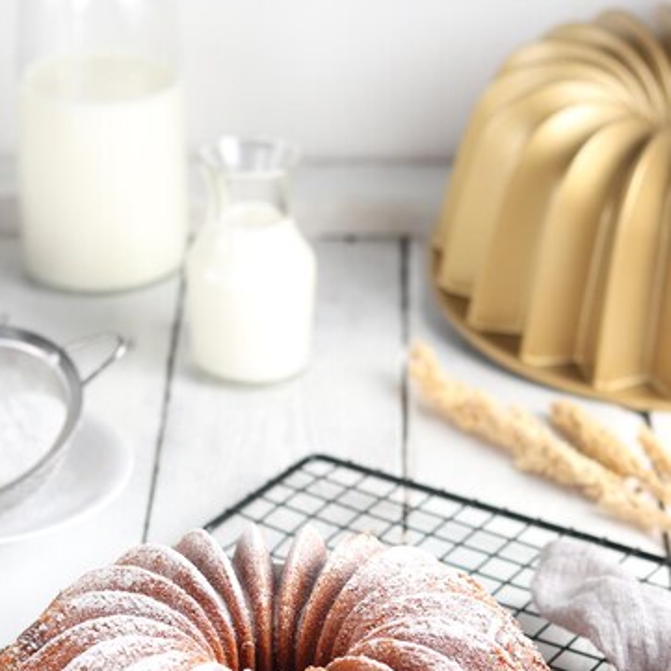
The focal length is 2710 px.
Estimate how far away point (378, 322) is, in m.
1.436
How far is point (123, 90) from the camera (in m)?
1.432
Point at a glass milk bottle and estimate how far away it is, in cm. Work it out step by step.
Position in the image: (249, 268)
Edge pixels: (248, 140), (251, 381)
Apparent span = √((251 − 248)² + (381 − 140)²) = 241 px
Real span ≈ 12.0 cm
Depth = focal length × real span / apparent span = 2710 × 12.0 / 241 = 134.9 cm
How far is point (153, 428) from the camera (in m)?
1.333
